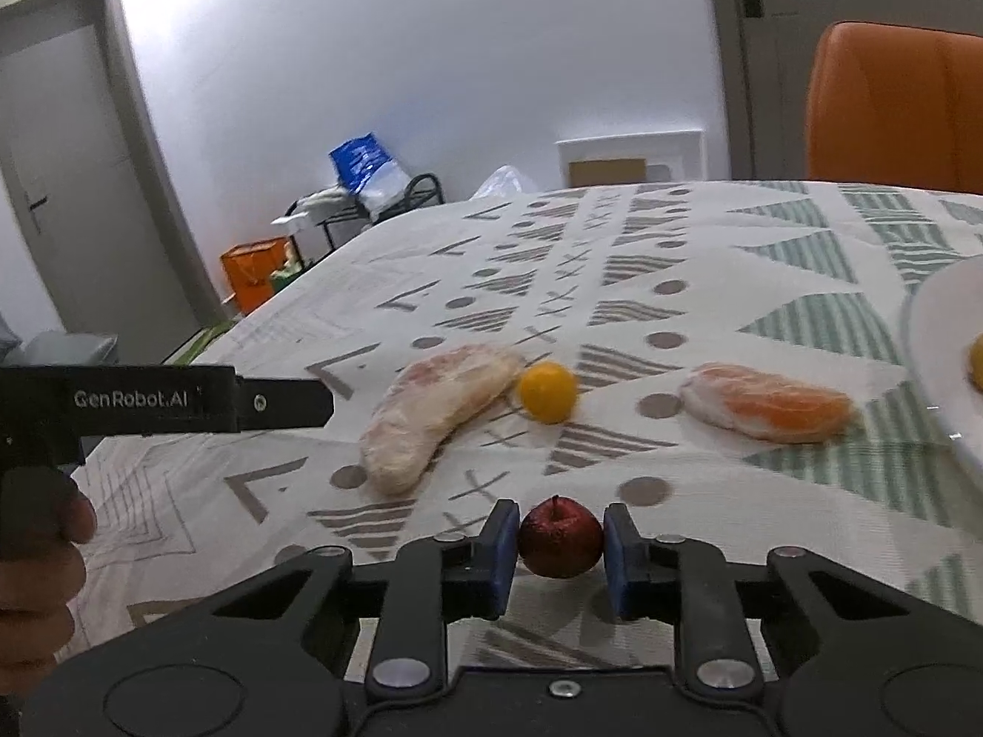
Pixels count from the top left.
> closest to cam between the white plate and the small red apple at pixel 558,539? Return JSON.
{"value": "small red apple"}
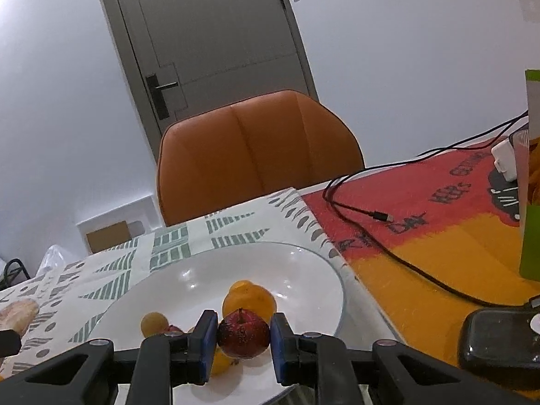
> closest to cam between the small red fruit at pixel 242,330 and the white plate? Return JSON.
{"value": "small red fruit"}
